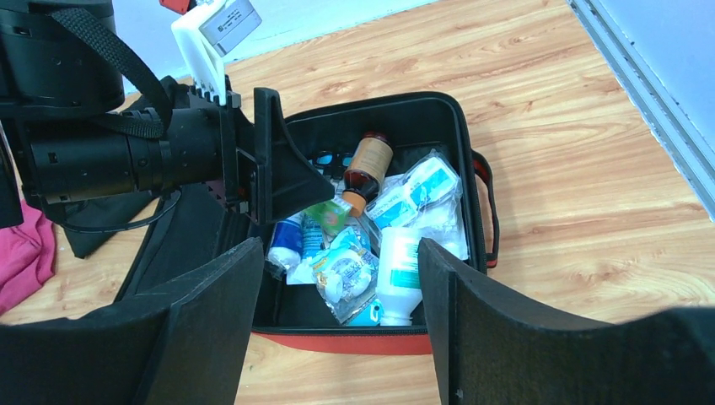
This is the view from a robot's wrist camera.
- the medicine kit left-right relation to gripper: Right.
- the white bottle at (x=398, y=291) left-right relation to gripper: Right.
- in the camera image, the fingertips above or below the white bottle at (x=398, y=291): Above.
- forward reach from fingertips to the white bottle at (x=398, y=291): 6.7cm.
